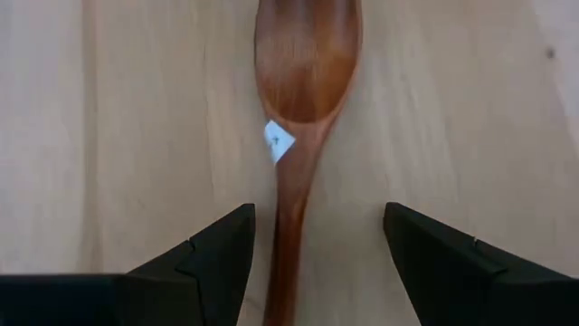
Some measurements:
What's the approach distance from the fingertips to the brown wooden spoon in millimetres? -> 27
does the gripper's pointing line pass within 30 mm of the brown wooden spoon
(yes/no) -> no
